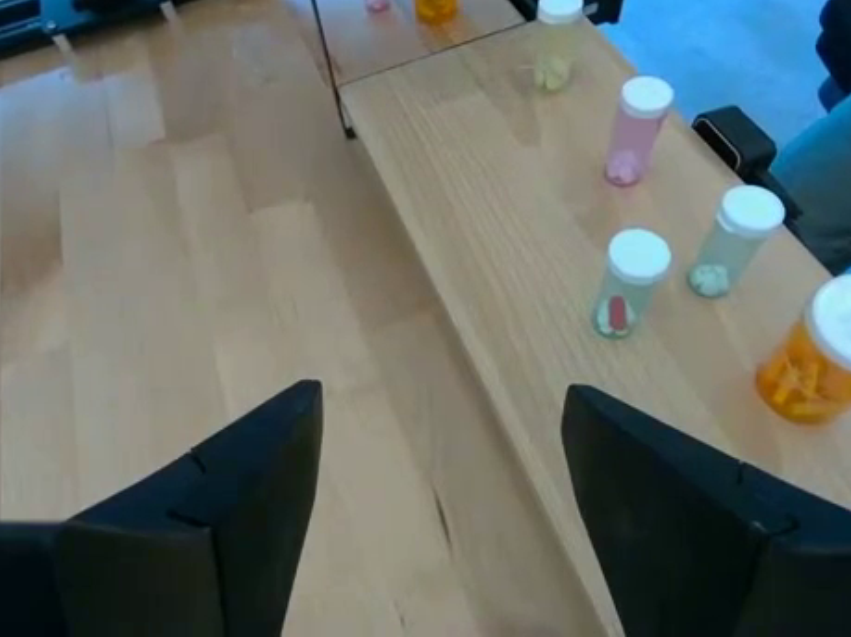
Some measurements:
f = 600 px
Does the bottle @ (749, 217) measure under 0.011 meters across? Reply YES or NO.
NO
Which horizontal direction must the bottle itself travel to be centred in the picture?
left
